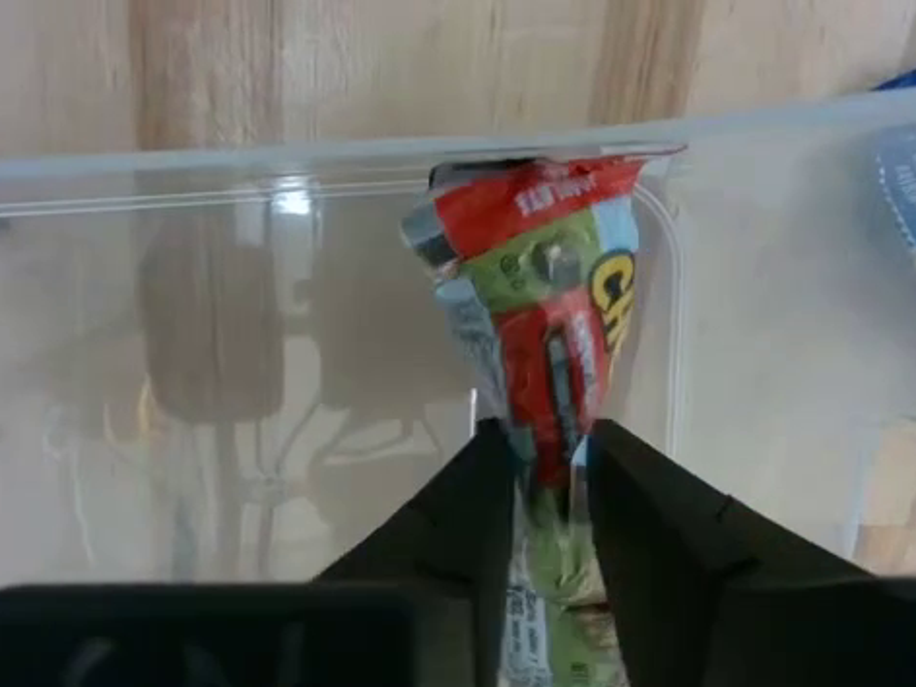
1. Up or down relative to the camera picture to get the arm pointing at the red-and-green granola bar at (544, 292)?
Up.
